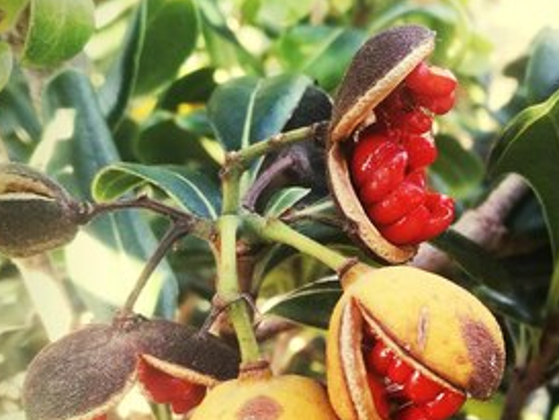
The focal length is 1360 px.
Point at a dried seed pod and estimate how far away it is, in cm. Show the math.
Location: (390, 144)
Opposite edges: (388, 263), (396, 27)
Apparent size = sqrt((396 - 388)**2 + (263 - 27)**2) = 236 px
Actual size ~ 1.6 cm
Distance from the camera = focal length * actual size / apparent size = 1360 * 1.6 / 236 = 9.2 cm
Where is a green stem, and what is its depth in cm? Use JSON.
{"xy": [295, 240], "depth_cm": 9.1}
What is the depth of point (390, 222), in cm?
9.2
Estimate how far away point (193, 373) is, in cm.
9.1
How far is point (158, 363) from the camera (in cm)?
9.0
